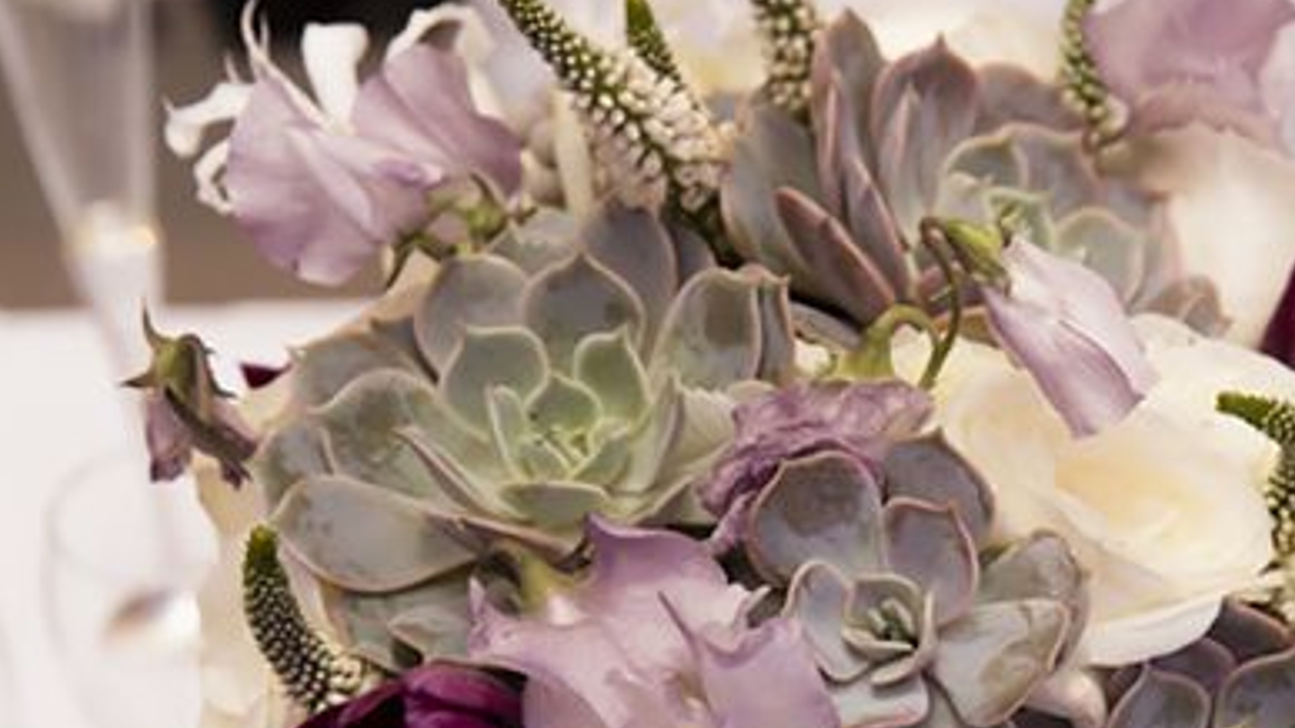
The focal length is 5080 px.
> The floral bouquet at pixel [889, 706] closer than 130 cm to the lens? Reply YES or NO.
YES
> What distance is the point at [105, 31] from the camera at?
154.4 cm
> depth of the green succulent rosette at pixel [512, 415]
95.2 cm
